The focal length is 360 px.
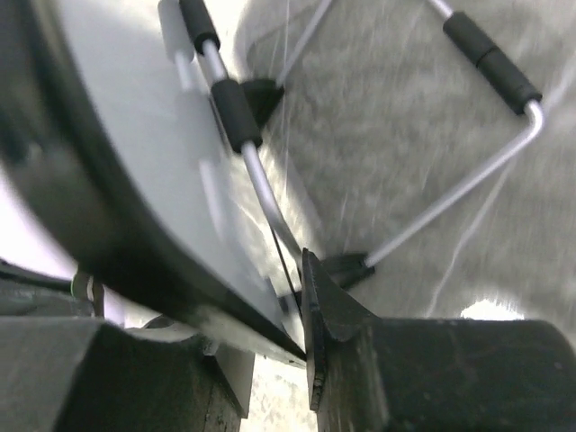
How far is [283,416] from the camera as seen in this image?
278 millimetres

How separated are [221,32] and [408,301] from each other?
12.22 inches

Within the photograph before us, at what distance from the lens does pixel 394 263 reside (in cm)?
18.7

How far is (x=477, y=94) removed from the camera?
5.89 inches

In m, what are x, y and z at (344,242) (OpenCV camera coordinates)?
(0.030, 0.017, 0.218)

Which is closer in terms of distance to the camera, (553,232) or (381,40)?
(553,232)

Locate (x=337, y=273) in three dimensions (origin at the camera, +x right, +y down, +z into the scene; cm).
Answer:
(2.3, 3.3, 19.7)

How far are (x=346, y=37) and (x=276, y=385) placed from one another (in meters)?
0.261

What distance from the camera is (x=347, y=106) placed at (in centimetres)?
21.2

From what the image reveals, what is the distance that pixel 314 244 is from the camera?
0.241 m

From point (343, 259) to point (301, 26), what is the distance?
16.5cm

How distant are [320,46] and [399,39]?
0.064 m

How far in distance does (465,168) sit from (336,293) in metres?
0.094

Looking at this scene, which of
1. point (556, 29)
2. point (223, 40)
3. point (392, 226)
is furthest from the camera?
point (223, 40)

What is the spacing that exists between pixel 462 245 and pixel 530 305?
35 millimetres

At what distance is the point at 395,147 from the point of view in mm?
185

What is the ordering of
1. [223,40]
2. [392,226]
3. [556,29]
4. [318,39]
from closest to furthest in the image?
[556,29], [392,226], [318,39], [223,40]

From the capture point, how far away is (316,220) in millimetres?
239

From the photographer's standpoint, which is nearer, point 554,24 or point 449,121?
point 554,24

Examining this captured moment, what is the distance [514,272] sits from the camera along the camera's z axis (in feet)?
0.458

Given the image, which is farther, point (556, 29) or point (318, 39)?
point (318, 39)

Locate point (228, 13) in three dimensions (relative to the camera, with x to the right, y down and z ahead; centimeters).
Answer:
(-6.4, -19.3, 33.7)

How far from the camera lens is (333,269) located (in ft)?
0.649
